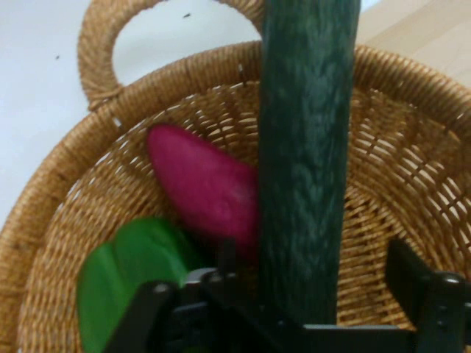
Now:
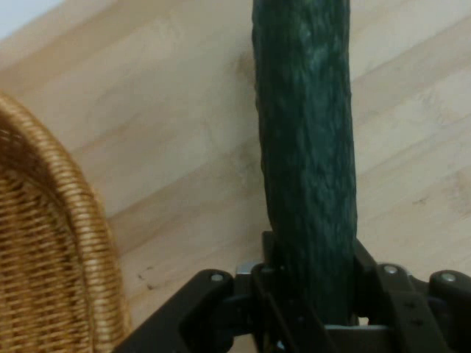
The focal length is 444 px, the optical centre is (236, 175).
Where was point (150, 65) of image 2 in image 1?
out of view
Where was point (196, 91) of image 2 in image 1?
out of view
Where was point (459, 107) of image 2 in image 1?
out of view
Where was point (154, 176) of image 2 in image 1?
out of view
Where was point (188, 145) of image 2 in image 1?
out of view
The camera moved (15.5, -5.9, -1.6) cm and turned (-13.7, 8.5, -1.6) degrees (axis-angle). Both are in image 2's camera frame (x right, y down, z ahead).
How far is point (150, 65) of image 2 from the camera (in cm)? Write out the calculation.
Match in image 1: out of view, so can't triangulate
Estimated depth ≈ 24.6 cm
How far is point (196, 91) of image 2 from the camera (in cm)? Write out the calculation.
Match in image 1: out of view, so can't triangulate
Estimated depth ≈ 24.5 cm
